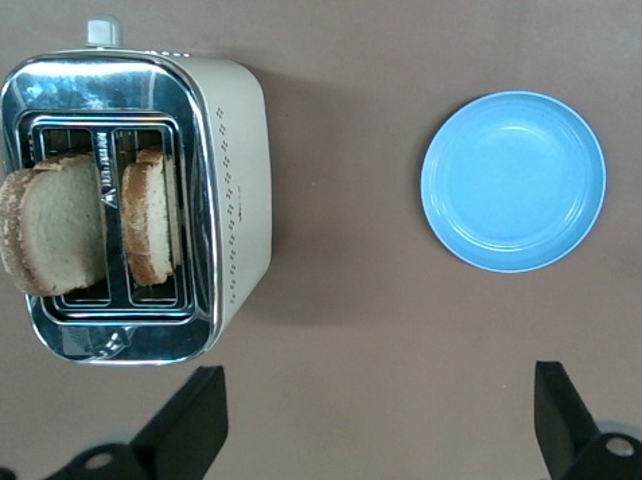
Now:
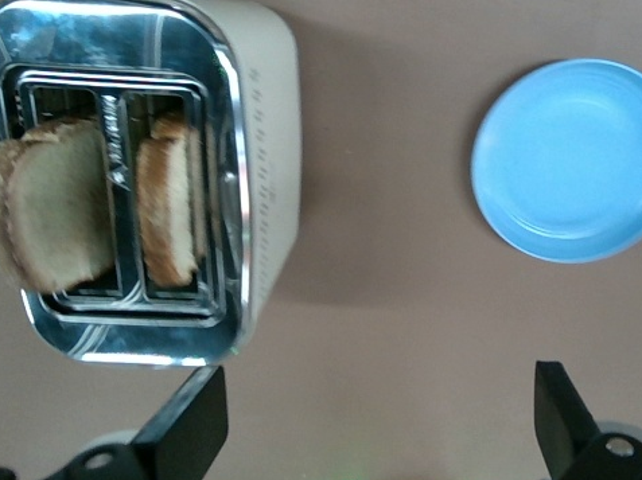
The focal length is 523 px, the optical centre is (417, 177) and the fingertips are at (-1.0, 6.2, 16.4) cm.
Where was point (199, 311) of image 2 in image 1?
[177, 313]
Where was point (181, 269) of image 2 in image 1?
[158, 270]
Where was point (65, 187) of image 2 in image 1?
[65, 208]
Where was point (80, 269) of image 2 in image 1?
[76, 278]
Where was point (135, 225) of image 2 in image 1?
[121, 235]
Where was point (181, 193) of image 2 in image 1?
[158, 207]
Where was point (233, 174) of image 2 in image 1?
[203, 193]
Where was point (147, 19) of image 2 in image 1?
[132, 71]
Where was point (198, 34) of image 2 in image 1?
[172, 81]
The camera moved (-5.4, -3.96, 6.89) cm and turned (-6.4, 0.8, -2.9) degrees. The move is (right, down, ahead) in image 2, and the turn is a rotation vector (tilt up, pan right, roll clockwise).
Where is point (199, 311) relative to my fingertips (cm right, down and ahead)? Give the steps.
In image 1: (177, 313)
Lens distortion: small
Corrected for the turn = (177, 313) rotated by (6.4, -0.8, 2.9) degrees = (168, 241)
Disparity in y = 241 - 311 = -70 px
Pixels from centre = 241 - 177 = 64 px
Depth = (focal length · move down - pixels from centre · move ahead) / disparity = (523 · (-3.96) - 64 · 6.89) / (-70) = (-2071.08 - 440.96) / (-70) = -2512.04 / (-70) = 35.9 cm
Right of the camera = (x - centre x) · depth / focal length = (199 - 417) · 35.9 / 523 = -15.0 cm
Down from the camera = (y - centre y) · depth / focal length = (311 - 177) · 35.9 / 523 = 9.2 cm
Offset = (right, down, depth) - fingertips = (-15.0, 9.2, 35.9) - (-1.0, 6.2, 16.4) = (-14.0, 3.0, 19.5) cm
Is that point where the fingertips would close? no
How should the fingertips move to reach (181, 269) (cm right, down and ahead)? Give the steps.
In image 1: (158, 270)
Lens distortion: small
Corrected for the turn = (158, 270) rotated by (6.4, -0.8, 2.9) degrees = (149, 198)
Disparity in y = 198 - 269 = -71 px
Pixels from centre = 198 - 177 = 21 px
Depth = (focal length · move down - pixels from centre · move ahead) / disparity = (523 · (-3.96) - 21 · 6.89) / (-71) = (-2071.08 - 144.69) / (-71) = -2215.77 / (-71) = 31.2 cm
Right of the camera ≈ -14.3 cm
Down from the camera ≈ 5.5 cm
Offset = (right, down, depth) - fingertips = (-14.3, 5.5, 31.2) - (-1.0, 6.2, 16.4) = (-13.3, -0.7, 14.8) cm
Is that point where the fingertips would close? no
